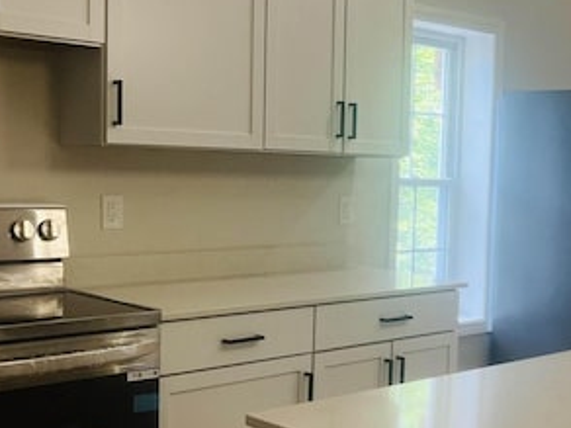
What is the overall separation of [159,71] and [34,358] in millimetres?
983

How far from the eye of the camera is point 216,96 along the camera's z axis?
314 centimetres

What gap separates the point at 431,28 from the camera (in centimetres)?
422

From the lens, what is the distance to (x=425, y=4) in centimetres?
404

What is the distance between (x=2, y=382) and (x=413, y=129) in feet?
7.71

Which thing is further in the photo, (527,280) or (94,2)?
(527,280)

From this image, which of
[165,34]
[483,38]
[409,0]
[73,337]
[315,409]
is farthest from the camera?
[483,38]

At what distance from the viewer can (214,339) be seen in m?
2.85

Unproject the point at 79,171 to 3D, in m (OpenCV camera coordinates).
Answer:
(-0.64, -0.13, 3.17)

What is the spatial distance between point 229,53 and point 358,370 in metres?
1.12

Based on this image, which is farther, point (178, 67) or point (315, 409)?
point (178, 67)

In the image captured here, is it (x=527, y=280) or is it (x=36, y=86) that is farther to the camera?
(x=527, y=280)

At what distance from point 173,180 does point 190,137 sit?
1.11 feet

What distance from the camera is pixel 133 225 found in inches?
130

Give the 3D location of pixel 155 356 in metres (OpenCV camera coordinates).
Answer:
(-0.35, 0.39, 2.70)

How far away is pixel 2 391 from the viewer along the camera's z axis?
2.41 m

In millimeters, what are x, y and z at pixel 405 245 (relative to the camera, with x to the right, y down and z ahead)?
(538, 140, 4310)

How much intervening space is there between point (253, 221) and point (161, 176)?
0.42 m

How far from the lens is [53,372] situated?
250cm

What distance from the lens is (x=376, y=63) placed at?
357 cm

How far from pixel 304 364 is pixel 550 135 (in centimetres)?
175

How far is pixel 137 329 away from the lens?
2654mm

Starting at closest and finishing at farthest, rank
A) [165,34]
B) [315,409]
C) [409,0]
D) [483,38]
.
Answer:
[315,409], [165,34], [409,0], [483,38]
